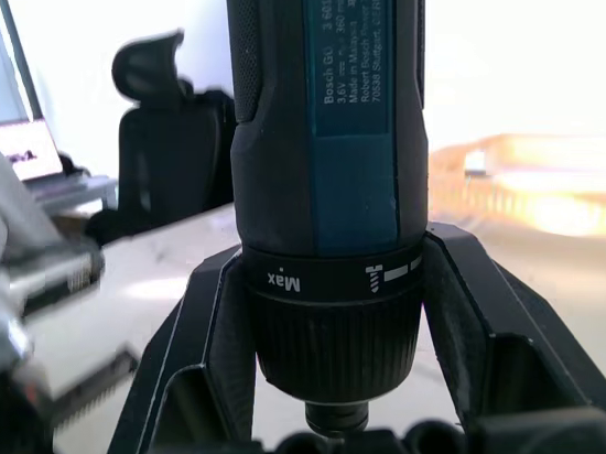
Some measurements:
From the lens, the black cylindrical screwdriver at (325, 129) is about 0.068 m away.
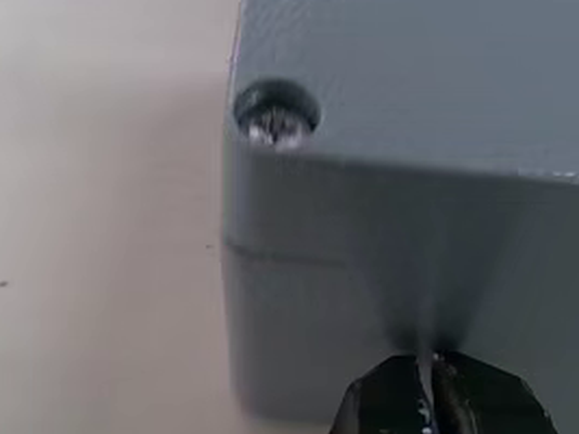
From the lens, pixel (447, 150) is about 0.071 m away.
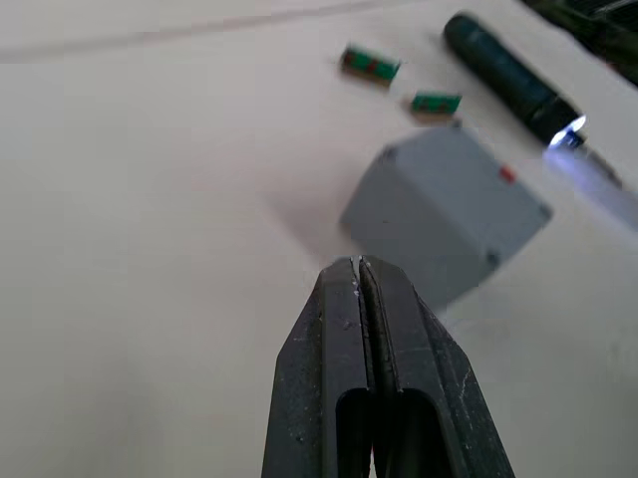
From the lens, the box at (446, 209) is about 0.176 m away.
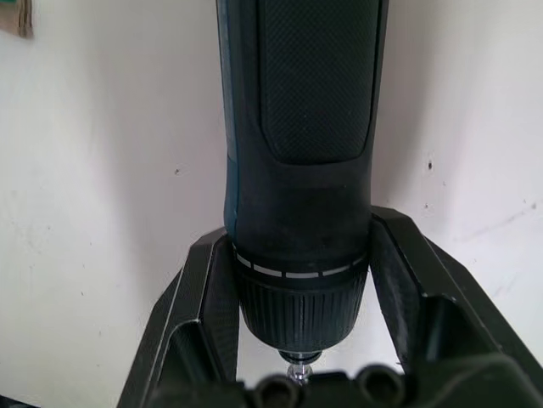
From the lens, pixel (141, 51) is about 0.100 m away.
